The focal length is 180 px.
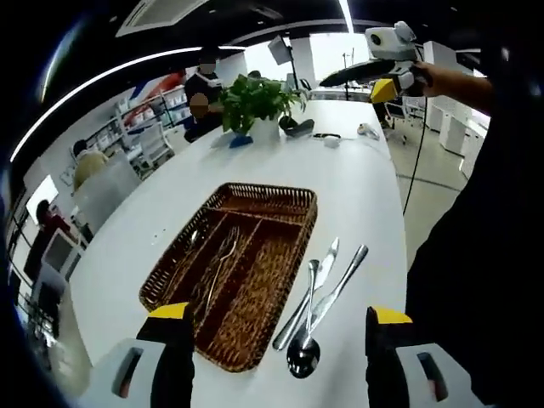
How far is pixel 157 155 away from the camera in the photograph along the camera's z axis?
6.532 feet

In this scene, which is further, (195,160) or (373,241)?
(195,160)

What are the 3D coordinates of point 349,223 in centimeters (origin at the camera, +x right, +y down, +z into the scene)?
(13.9, 0.7, 35.4)

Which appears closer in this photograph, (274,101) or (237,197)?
(237,197)

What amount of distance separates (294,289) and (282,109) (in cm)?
64.1

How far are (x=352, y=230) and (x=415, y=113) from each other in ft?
15.665

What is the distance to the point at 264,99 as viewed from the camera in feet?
1.832

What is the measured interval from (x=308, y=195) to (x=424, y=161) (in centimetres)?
238.0

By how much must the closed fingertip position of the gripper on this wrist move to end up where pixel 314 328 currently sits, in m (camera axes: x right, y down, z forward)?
(0.050, 0.110, 0.106)

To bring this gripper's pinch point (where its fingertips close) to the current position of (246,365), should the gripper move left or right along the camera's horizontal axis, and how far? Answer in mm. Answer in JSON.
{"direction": "left", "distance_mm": 42}

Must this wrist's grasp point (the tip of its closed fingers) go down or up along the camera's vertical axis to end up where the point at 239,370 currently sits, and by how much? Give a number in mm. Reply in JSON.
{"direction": "down", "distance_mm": 132}

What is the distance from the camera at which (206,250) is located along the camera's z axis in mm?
321

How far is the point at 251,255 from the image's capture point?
0.313m

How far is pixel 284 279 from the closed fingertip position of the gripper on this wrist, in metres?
0.123

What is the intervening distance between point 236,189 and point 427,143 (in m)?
3.335

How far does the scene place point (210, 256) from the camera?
12.94 inches

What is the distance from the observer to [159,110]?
2660 millimetres

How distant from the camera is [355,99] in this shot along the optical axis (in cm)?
220.8

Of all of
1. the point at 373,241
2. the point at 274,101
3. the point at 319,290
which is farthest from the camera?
the point at 274,101

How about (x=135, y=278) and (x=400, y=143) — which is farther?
(x=400, y=143)

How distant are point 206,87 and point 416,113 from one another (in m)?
4.634

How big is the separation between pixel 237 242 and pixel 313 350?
24.5cm

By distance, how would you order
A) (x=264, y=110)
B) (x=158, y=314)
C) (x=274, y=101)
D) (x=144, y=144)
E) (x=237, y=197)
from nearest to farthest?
(x=158, y=314)
(x=237, y=197)
(x=274, y=101)
(x=264, y=110)
(x=144, y=144)

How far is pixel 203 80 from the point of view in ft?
3.250

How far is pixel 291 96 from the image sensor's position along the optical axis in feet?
2.058

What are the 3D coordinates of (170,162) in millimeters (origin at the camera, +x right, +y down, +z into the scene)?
(-654, -338, 863)

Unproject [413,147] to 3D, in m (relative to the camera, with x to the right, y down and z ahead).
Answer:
(1.982, -1.106, 2.017)
